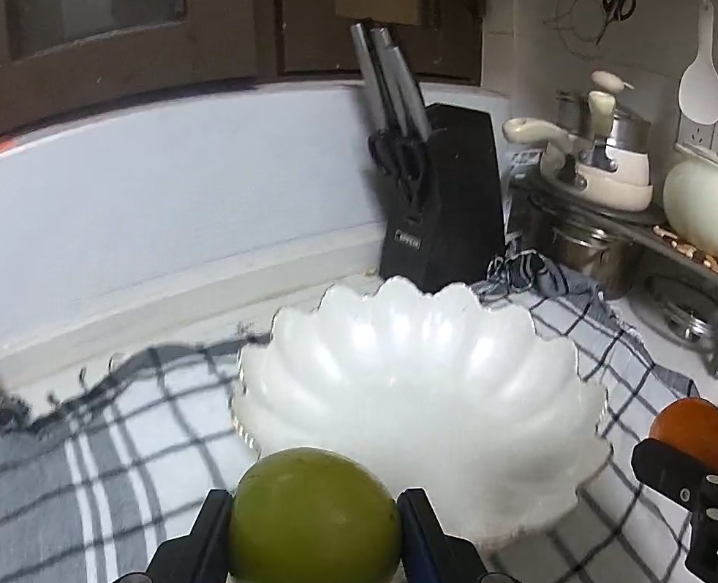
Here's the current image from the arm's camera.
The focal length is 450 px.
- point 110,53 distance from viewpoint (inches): 14.5
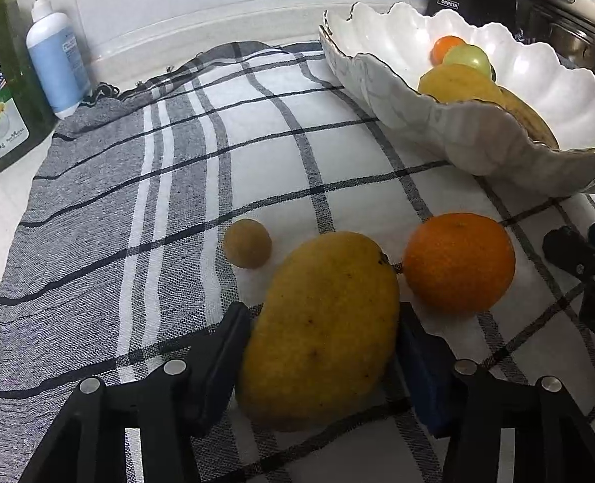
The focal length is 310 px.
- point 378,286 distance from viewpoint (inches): 3.8
